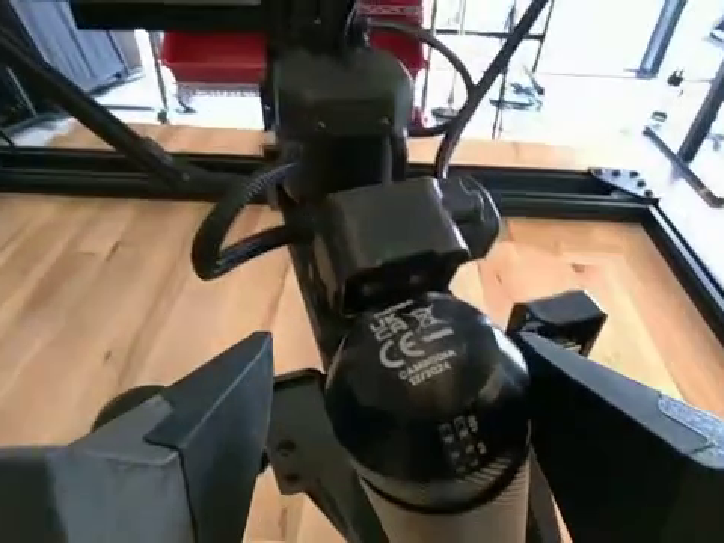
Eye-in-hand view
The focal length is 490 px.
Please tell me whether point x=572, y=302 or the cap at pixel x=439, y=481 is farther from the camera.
point x=572, y=302

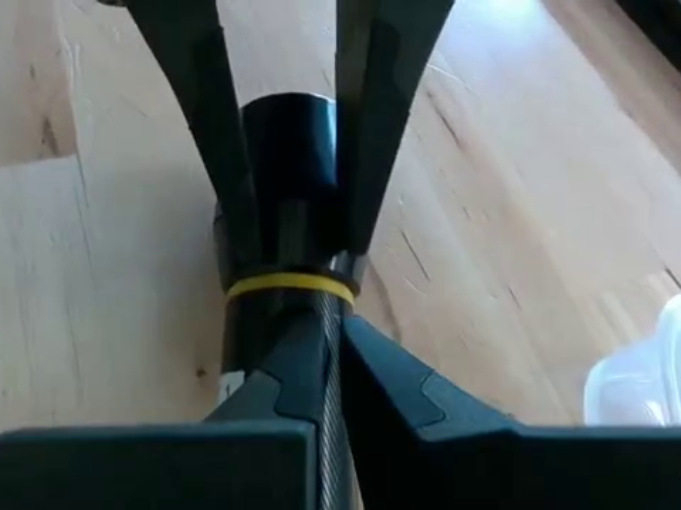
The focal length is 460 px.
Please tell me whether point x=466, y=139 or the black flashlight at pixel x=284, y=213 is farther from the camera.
point x=466, y=139

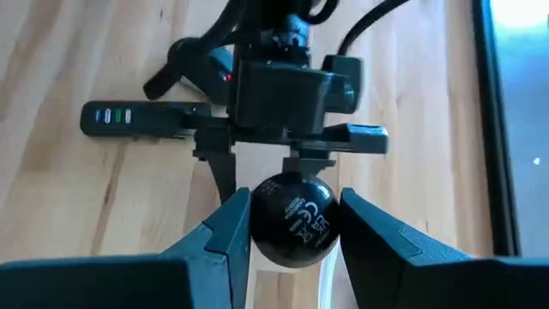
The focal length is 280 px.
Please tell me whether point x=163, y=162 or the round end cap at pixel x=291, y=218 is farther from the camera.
point x=163, y=162

